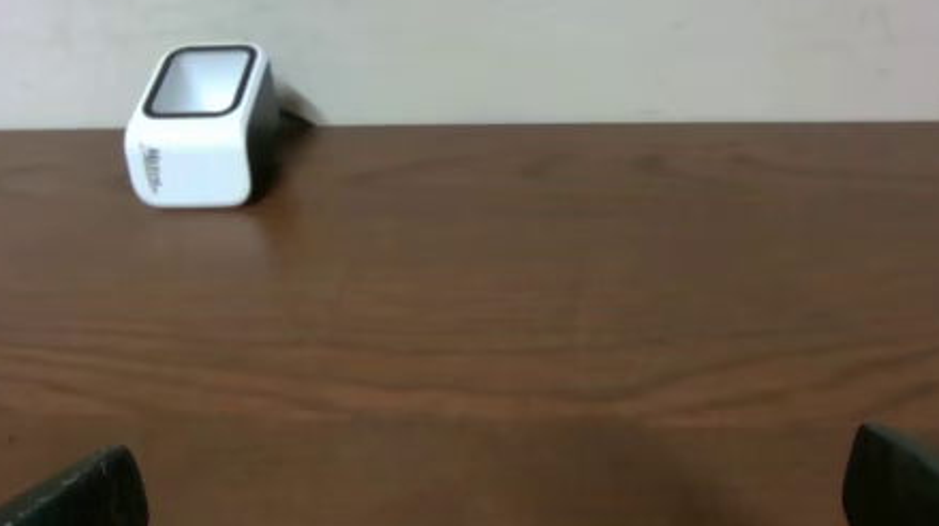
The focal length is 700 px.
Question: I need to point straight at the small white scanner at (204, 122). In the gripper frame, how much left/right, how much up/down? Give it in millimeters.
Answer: 187 millimeters to the left; 46 millimeters down

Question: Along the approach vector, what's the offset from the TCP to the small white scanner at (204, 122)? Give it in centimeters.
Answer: 38.0 centimeters

